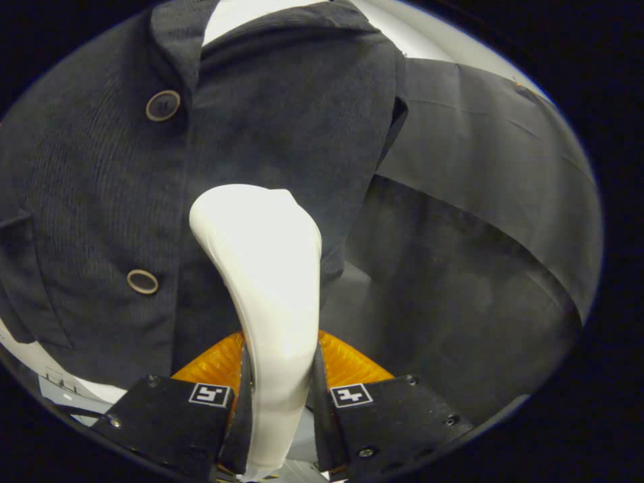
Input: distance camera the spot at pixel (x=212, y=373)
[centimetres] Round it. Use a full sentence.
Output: Relative to the camera, the spot at pixel (x=212, y=373) sits at a depth of 7 centimetres.
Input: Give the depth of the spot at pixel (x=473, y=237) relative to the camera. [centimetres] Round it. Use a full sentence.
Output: The camera is separated from the spot at pixel (x=473, y=237) by 44 centimetres.
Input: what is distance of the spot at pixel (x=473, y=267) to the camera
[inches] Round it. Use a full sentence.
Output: From the viewpoint of this photo, the spot at pixel (x=473, y=267) is 18 inches away.
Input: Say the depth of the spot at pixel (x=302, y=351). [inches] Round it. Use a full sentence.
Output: The camera sees the spot at pixel (x=302, y=351) at a depth of 4 inches.
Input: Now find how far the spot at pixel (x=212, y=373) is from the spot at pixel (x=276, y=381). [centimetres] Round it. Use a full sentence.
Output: Between the spot at pixel (x=276, y=381) and the spot at pixel (x=212, y=373), the distance is 4 centimetres.
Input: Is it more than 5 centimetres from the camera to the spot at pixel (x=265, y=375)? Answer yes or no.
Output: Yes
